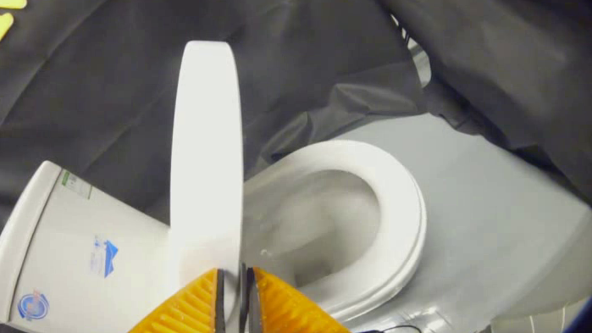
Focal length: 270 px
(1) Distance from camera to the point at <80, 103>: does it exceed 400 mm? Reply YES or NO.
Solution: YES.
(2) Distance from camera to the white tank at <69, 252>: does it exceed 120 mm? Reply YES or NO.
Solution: YES.
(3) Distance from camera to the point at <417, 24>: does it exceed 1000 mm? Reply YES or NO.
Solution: NO.
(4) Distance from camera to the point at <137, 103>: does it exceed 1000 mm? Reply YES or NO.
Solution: NO.
